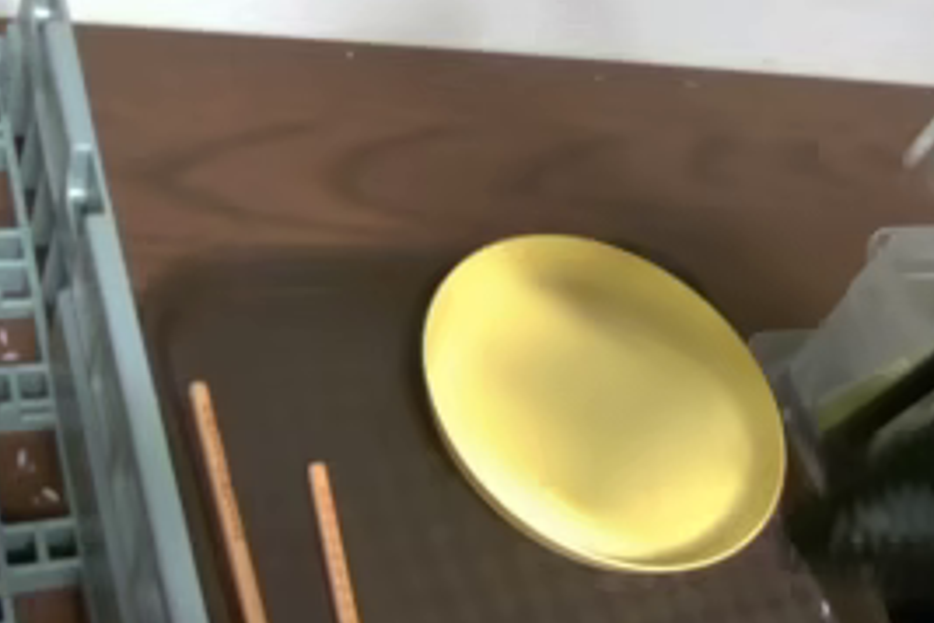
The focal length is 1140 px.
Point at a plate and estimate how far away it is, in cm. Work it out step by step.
Pixel: (603, 404)
Edge pixels: (460, 264), (739, 543)
Size in the image = sqrt((739 - 460)**2 + (543 - 264)**2) = 395 px
True size ~ 18.4 cm
Distance from the camera = focal length * true size / size in the image = 1140 * 18.4 / 395 = 53.1 cm
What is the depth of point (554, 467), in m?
0.51
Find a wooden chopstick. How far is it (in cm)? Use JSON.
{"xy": [197, 390], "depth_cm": 46.4}
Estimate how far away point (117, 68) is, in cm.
55.8
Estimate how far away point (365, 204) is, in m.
0.57
